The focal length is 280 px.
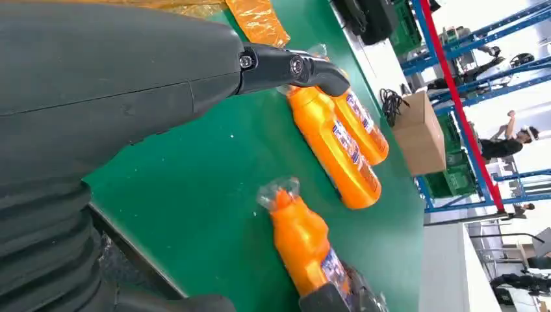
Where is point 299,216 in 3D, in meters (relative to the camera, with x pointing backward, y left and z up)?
(-0.348, -0.023, -0.074)

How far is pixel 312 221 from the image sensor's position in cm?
35.4

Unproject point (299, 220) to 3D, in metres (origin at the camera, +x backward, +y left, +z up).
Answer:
(-0.347, -0.023, -0.077)

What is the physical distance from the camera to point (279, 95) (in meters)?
0.477

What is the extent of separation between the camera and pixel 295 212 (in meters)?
0.350

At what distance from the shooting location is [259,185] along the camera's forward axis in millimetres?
386

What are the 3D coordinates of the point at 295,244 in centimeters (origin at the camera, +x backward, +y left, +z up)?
(-34.1, -1.9, -10.6)

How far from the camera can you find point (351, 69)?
0.748m

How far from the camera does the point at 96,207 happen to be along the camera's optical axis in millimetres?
229

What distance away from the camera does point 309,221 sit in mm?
352

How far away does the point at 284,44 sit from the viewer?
1.691 feet

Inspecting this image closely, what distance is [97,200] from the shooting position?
231 mm
